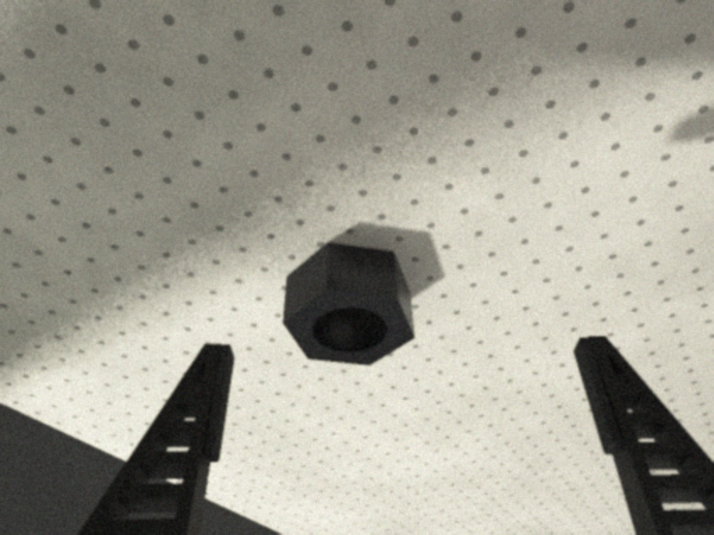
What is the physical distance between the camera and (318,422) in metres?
0.281

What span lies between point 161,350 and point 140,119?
0.109 meters

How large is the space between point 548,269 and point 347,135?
8.8 centimetres

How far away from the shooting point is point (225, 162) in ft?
0.543

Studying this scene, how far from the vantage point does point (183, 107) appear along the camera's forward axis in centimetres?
15.2

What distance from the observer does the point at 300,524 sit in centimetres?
38.3

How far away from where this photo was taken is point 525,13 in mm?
135

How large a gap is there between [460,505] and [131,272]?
0.260 meters

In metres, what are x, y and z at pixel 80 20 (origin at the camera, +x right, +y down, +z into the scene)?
(-0.064, -0.057, 0.135)

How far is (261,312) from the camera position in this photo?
217 millimetres

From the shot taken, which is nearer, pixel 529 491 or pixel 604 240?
pixel 604 240

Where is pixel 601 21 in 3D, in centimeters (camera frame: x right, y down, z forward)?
(5.7, -5.8, 13.7)

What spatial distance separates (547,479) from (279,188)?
25.5 cm

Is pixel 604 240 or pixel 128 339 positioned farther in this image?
pixel 128 339

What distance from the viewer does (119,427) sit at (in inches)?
11.04

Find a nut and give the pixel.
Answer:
(349,287)

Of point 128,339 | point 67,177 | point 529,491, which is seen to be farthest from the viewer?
point 529,491

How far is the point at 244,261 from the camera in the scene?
0.196 m
